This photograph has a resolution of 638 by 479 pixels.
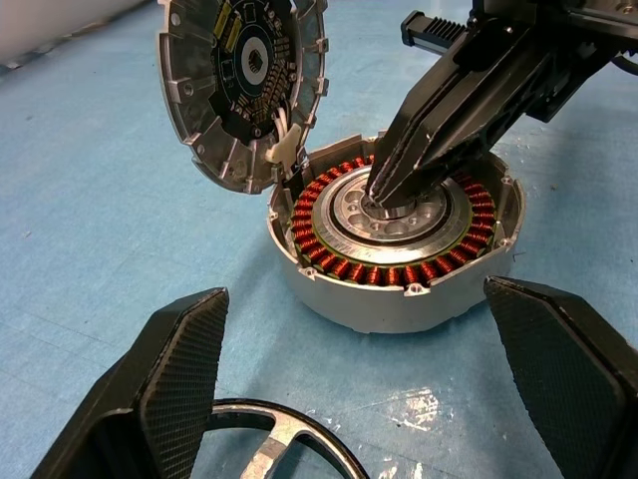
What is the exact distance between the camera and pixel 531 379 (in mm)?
85

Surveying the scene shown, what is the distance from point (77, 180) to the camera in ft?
0.810

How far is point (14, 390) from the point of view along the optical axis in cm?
14.7

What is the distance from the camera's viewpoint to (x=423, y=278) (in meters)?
0.129

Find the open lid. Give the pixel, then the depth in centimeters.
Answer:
[241, 84], 13.4 centimeters

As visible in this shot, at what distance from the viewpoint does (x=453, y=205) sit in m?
0.147

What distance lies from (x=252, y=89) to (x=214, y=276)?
82mm

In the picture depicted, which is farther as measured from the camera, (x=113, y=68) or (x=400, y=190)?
(x=113, y=68)

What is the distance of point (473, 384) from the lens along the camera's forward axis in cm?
12.9

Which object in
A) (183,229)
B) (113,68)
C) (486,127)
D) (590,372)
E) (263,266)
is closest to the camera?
(590,372)

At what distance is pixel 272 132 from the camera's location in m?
0.155

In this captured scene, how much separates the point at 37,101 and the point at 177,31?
1.130ft

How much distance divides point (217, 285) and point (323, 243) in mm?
57

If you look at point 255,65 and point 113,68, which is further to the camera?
point 113,68

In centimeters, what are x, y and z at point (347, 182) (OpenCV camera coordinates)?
(1.0, -2.7, 16.5)

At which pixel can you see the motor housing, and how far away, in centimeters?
(400, 290), 11.6 centimeters

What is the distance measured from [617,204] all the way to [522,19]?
0.101 m

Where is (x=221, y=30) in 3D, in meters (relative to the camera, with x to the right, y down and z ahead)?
(-0.031, -0.066, 0.117)

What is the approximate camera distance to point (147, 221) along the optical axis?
21.0 centimetres
